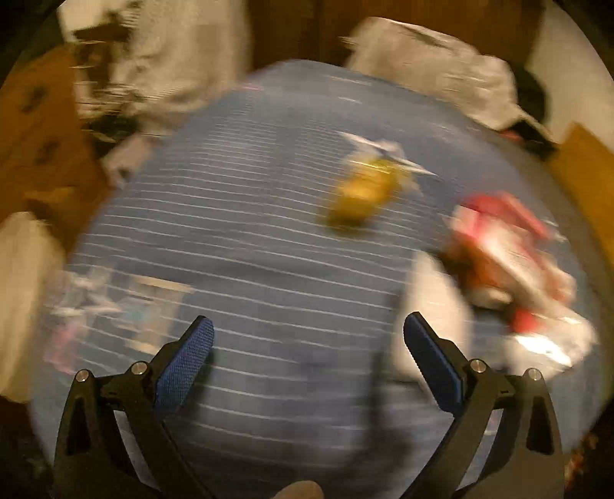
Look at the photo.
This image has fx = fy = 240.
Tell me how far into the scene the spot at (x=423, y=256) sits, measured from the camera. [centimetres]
19.8 centimetres.
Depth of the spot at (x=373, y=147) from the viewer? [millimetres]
323 millimetres.
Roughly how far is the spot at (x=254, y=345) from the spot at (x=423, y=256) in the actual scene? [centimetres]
16.1 centimetres.
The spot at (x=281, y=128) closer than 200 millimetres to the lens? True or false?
False.
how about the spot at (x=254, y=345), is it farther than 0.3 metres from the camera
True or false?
False.
